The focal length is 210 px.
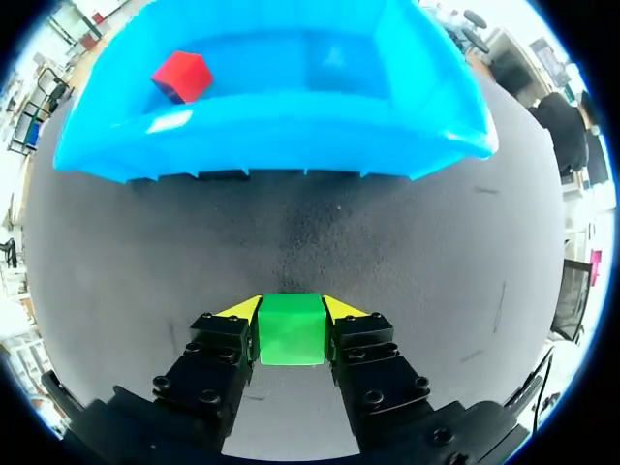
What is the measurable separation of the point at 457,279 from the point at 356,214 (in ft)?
0.328

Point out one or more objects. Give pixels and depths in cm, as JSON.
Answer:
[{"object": "blue box", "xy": [270, 127], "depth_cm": 6.1}, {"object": "green cube", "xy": [289, 329], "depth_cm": 8.3}, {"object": "red cube", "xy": [181, 75], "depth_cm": 9.1}]

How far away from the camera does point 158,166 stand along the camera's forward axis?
0.308ft

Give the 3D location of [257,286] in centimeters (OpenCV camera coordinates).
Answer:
(-2.5, 3.6, 11.8)

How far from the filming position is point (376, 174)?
121 millimetres

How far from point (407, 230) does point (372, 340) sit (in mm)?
79

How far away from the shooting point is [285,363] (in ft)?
0.265

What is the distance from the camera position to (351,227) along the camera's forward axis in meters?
0.120

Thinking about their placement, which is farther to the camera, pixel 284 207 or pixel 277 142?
pixel 284 207

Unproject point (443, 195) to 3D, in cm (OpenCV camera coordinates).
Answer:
(10.5, -2.3, 12.2)

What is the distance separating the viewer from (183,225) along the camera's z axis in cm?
11.9

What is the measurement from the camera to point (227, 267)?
4.67 inches

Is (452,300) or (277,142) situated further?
(452,300)

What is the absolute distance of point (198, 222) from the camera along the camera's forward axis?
4.71 inches

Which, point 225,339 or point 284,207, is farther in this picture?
point 284,207

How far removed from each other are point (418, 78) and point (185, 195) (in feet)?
0.624

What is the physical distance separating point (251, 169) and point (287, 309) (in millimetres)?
80

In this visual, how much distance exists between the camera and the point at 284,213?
0.394 ft
